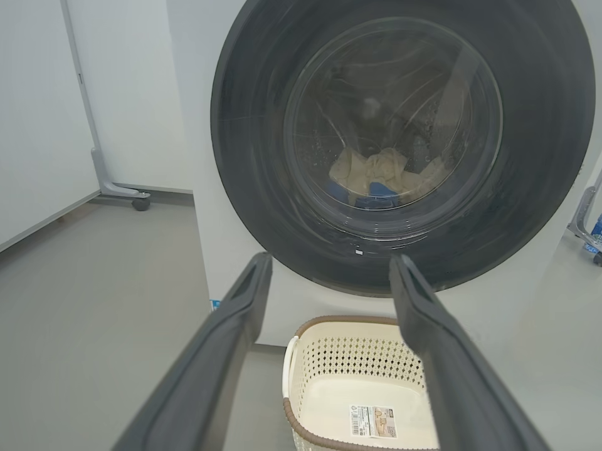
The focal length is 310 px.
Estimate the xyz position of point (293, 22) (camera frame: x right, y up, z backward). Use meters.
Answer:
(-0.009, 0.241, -0.354)

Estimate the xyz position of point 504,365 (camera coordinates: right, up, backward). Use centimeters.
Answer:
(45.2, -31.3, -64.1)

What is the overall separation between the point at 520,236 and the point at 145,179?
1218mm

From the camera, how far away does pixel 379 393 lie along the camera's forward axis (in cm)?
59.2

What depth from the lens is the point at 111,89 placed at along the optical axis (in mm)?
1045

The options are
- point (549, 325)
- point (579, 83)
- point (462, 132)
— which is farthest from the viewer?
point (549, 325)

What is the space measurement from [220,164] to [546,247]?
0.525 metres

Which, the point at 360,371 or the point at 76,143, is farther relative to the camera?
the point at 76,143

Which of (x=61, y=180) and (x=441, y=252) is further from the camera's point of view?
(x=61, y=180)

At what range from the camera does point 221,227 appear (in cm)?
53.9

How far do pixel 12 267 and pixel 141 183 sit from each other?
46.2 cm

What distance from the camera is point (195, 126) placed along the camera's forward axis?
0.463 m

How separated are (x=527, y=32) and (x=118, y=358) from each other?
34.92 inches

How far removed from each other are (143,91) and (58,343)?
2.526 feet

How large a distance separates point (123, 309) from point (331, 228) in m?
0.610

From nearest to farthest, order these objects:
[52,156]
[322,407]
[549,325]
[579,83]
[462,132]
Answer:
[579,83] < [462,132] < [322,407] < [549,325] < [52,156]

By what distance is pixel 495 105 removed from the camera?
0.383 m

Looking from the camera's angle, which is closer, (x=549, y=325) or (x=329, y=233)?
(x=329, y=233)

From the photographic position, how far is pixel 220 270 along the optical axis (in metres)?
0.585

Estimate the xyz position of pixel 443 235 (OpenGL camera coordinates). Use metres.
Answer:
(0.222, -0.016, -0.459)

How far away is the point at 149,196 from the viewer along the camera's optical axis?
4.127 ft

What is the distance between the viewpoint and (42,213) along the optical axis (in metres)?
1.025

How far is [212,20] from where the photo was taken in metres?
0.381
